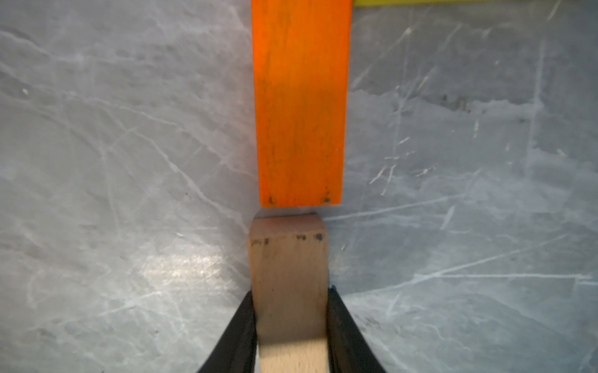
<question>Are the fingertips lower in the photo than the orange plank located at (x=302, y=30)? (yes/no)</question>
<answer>yes</answer>
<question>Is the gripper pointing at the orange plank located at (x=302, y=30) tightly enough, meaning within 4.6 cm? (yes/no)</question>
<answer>no</answer>
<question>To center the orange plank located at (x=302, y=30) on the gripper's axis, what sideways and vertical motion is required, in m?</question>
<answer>0.002 m to the right, 0.098 m up</answer>
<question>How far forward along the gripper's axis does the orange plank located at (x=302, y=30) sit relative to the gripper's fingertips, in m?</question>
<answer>around 0.010 m</answer>
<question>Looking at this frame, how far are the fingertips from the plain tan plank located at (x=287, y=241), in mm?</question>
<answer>around 38 mm</answer>
